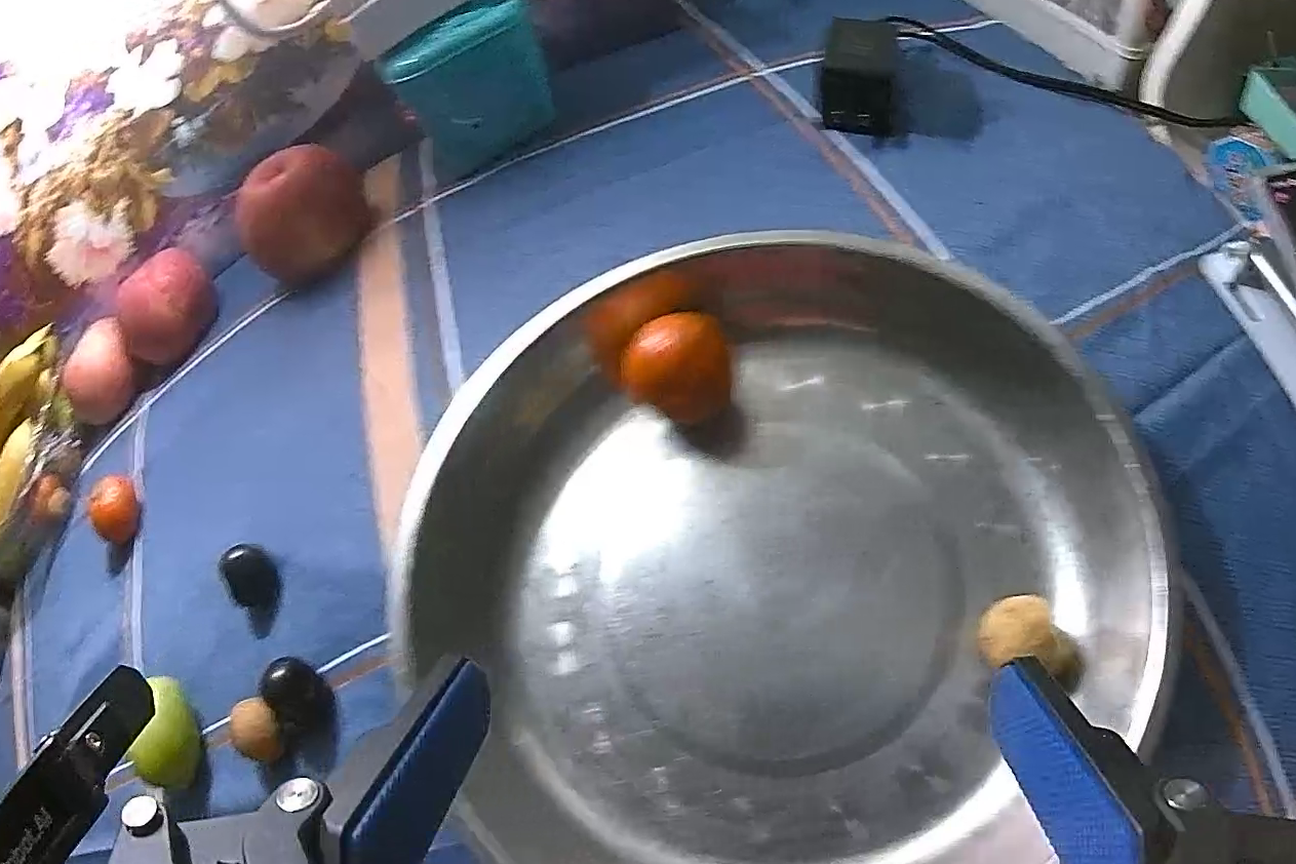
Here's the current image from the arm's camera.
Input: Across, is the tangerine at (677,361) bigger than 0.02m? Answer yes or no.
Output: Yes
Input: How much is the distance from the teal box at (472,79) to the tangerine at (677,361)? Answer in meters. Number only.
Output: 0.211
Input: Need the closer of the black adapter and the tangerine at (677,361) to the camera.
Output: tangerine
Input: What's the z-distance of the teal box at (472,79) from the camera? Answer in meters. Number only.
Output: 0.250
